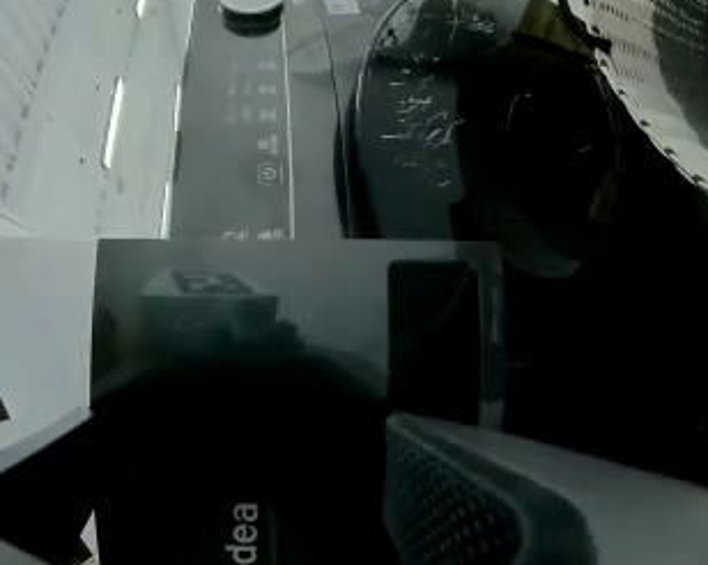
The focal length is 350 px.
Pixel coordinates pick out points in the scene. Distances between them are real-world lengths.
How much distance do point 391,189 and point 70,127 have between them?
3764 mm

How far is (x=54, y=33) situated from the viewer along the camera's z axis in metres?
1.908

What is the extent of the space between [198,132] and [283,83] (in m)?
0.086

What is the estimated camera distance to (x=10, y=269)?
1.205 meters

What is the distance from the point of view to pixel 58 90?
2059 millimetres

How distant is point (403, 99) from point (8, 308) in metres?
1.957

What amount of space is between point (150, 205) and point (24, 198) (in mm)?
3693

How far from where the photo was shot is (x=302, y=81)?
0.271m

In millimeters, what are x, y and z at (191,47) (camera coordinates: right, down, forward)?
(-137, -220, 254)

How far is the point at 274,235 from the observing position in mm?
244

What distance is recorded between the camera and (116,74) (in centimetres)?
329.1

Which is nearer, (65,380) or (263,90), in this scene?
(263,90)

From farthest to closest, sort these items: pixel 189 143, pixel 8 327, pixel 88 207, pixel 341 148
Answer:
1. pixel 88 207
2. pixel 8 327
3. pixel 341 148
4. pixel 189 143

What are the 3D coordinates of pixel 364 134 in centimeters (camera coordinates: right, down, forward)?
(1.1, -10.4, 23.9)

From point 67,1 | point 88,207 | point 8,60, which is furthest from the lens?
point 88,207

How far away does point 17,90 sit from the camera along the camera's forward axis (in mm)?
1592

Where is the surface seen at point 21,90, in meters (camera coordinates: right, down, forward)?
(-2.500, -1.537, 1.654)

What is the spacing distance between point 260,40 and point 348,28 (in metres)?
0.088

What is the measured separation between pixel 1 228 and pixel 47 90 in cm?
142.9

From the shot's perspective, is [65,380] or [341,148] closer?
[341,148]

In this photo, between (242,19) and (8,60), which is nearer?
(242,19)

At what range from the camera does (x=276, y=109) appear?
260 millimetres

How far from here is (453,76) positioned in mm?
262
